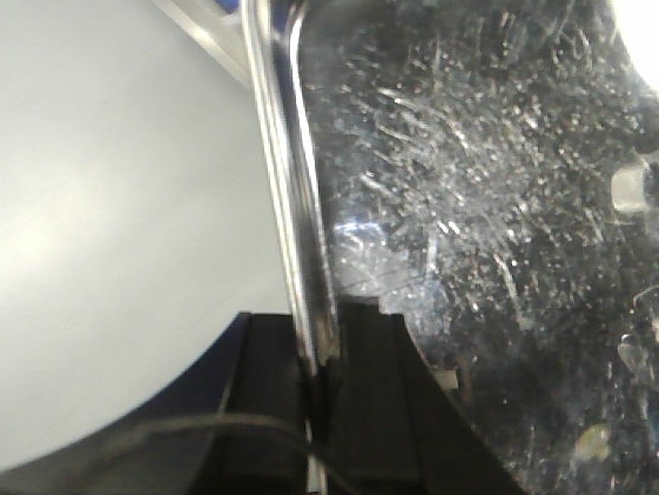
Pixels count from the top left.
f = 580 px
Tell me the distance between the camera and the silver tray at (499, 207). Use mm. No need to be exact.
162 millimeters.

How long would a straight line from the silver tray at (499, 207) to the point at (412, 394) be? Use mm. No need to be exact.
85 millimeters.

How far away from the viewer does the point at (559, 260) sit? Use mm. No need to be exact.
165 millimeters.

